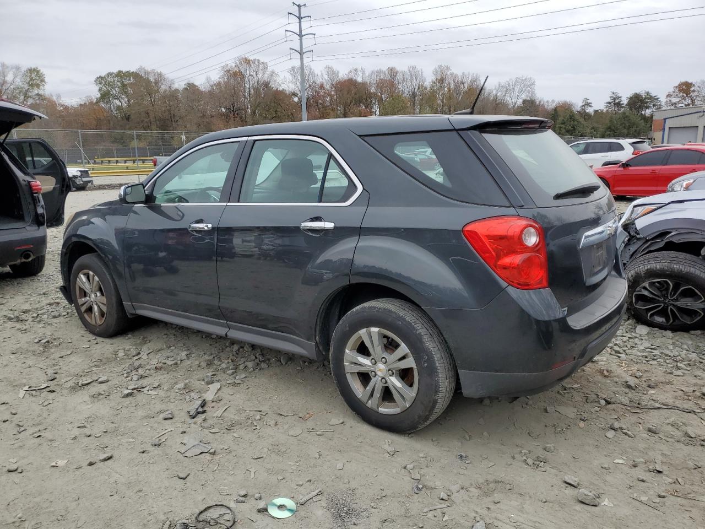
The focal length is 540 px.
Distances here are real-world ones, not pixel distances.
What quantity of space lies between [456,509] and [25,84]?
249 ft

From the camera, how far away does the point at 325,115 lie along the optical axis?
62.1 m

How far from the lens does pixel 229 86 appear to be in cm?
6069

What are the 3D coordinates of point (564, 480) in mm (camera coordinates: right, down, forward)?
(1043, 1065, 2666)

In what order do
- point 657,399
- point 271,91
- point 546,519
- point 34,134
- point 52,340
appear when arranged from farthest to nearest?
point 271,91 > point 34,134 > point 52,340 > point 657,399 > point 546,519

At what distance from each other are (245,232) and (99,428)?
4.80 feet

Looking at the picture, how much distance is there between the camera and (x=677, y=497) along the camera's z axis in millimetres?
2527

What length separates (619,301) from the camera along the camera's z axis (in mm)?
3125

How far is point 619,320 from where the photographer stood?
313 centimetres

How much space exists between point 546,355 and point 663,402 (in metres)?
1.42

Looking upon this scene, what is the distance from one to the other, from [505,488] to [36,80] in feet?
248

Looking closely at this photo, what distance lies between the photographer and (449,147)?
2812mm

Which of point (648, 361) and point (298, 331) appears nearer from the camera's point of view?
point (298, 331)

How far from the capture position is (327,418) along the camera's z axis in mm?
3311

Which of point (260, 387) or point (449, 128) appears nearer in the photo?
point (449, 128)

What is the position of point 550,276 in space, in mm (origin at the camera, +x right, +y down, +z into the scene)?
(965, 60, 2637)

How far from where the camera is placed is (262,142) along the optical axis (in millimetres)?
3578

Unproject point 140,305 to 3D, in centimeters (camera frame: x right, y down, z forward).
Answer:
(-167, 32, 427)

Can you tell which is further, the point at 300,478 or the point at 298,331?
the point at 298,331

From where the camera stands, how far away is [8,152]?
267 inches

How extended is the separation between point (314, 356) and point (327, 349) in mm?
92

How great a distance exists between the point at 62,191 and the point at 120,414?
18.2ft

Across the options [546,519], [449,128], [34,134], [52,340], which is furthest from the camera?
[34,134]
